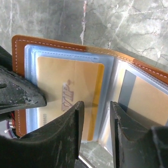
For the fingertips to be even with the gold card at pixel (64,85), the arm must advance 9 mm.
